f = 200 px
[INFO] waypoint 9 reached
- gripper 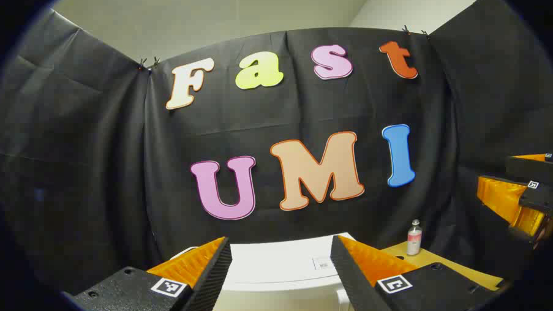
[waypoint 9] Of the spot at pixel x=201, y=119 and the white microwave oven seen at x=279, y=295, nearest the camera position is the white microwave oven seen at x=279, y=295.
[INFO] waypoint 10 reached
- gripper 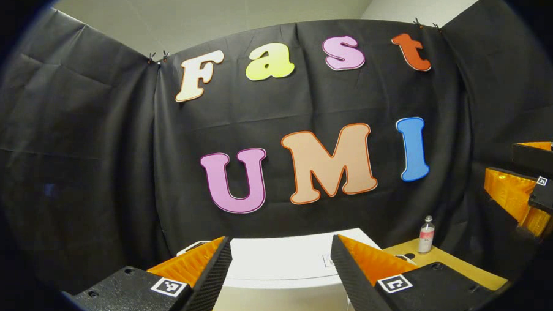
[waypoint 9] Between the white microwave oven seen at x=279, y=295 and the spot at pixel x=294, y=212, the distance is 45.6 centimeters.
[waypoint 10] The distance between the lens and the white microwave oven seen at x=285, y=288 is 28.7 centimeters.
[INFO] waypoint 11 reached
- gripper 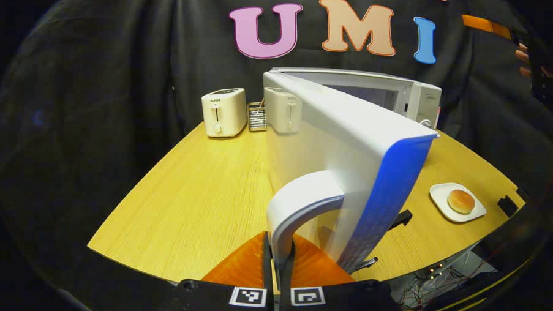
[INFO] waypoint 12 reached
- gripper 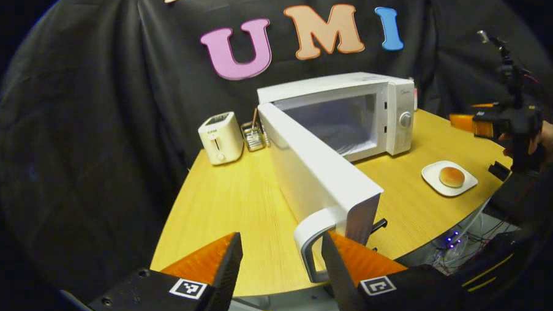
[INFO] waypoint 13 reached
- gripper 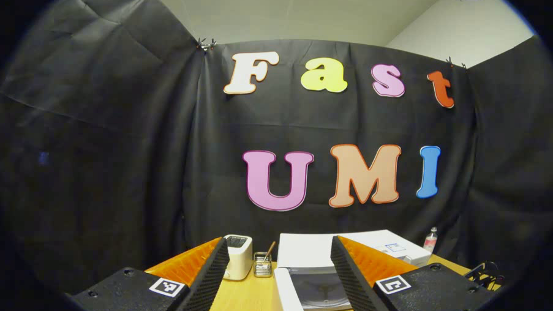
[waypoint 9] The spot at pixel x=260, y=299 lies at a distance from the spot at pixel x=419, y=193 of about 79.6 centimeters.
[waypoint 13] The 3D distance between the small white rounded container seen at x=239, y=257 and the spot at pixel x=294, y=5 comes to 255.1 centimeters.
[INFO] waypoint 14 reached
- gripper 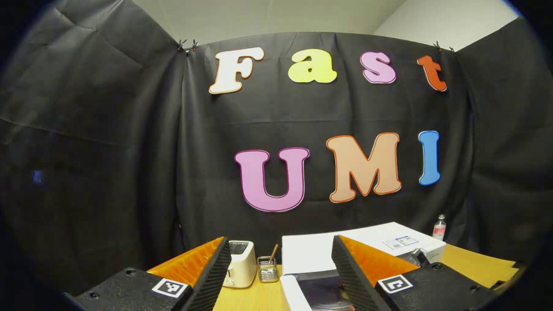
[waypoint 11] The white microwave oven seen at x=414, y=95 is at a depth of 34.1 centimeters.
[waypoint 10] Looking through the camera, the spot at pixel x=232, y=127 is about 79.3 centimeters away.
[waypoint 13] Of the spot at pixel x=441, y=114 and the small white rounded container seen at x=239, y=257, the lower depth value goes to the small white rounded container seen at x=239, y=257.
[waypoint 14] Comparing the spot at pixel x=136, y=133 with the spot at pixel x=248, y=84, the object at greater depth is the spot at pixel x=248, y=84.
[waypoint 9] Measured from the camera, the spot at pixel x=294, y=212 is 74.0 centimeters away.
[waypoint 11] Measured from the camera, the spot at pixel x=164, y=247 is 23.6 centimeters away.
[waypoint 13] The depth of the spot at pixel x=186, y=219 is 80.9 centimeters.
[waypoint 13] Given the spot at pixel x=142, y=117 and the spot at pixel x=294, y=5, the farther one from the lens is the spot at pixel x=294, y=5.
